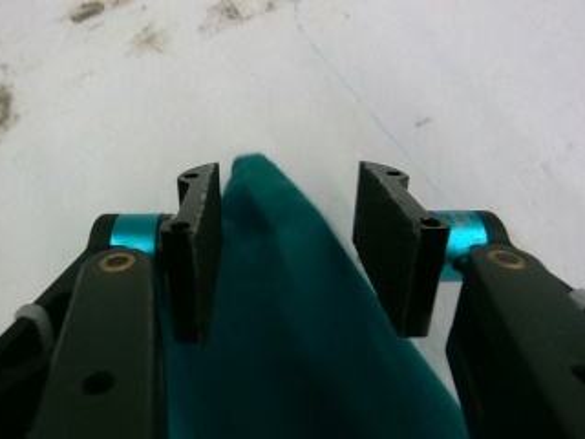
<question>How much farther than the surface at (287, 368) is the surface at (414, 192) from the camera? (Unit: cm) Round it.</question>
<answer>3 centimetres</answer>
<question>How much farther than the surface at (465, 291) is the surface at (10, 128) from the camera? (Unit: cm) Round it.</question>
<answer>8 centimetres</answer>
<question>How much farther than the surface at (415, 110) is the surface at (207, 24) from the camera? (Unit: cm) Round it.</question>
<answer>3 centimetres</answer>
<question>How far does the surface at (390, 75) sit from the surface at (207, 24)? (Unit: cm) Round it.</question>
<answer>8 centimetres</answer>
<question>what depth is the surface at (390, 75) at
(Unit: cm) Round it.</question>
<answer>15 centimetres</answer>
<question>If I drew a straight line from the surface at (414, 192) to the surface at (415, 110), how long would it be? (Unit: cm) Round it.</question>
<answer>3 centimetres</answer>
